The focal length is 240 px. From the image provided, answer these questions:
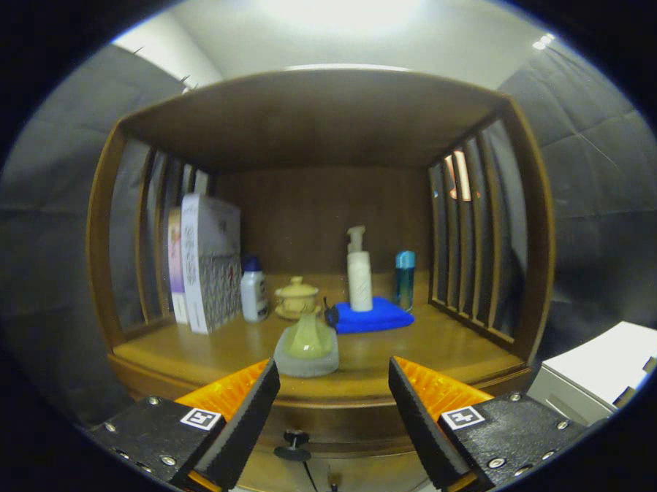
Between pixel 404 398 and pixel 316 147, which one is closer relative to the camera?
pixel 404 398

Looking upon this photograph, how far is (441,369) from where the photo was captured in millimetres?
213

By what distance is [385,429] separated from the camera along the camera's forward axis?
0.159 m

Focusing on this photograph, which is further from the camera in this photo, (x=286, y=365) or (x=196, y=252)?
(x=196, y=252)

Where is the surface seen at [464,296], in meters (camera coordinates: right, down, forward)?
(0.237, 0.098, 0.361)

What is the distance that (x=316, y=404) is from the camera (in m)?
0.170

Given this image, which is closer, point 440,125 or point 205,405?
point 205,405

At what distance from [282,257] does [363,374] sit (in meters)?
0.358

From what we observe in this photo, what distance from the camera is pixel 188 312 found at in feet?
1.059

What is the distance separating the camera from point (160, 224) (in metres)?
0.342

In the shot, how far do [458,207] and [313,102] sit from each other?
1.008 ft

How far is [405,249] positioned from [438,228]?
9.4cm

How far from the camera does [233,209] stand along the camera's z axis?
45.1 cm

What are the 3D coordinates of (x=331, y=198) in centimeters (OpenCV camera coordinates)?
(0.6, -12.3, 52.5)

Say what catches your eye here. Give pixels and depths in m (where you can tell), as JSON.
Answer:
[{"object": "small white bottle", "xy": [253, 291], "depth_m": 0.394}, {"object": "blue bottle", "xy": [404, 279], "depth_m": 0.424}, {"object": "drawer", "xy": [338, 422], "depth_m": 0.162}, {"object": "dark round knob", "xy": [294, 444]}, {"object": "yellow lidded cup", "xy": [296, 297], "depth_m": 0.402}, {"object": "pump bottle", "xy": [359, 273], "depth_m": 0.438}]

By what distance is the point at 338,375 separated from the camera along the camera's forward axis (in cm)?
22.2

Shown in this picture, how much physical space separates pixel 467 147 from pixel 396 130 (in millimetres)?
127

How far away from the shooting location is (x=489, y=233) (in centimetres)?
29.3
